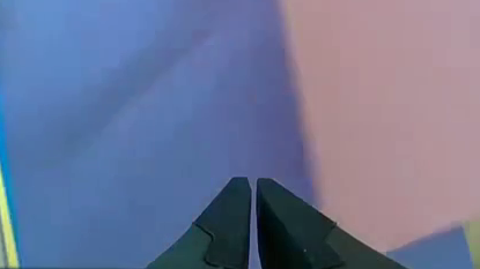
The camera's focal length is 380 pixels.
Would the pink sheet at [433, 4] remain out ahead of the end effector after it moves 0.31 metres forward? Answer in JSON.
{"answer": false}
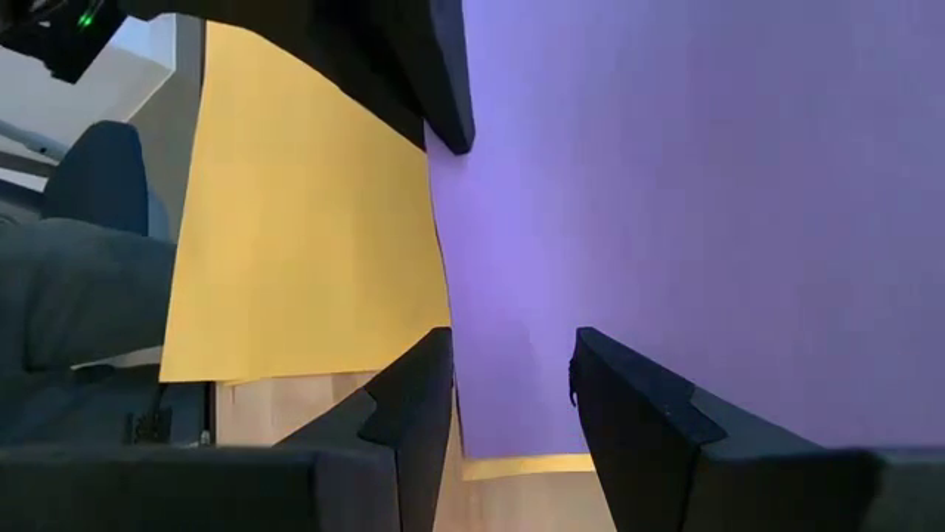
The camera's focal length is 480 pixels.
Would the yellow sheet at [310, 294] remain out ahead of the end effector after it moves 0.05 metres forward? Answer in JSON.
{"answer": true}
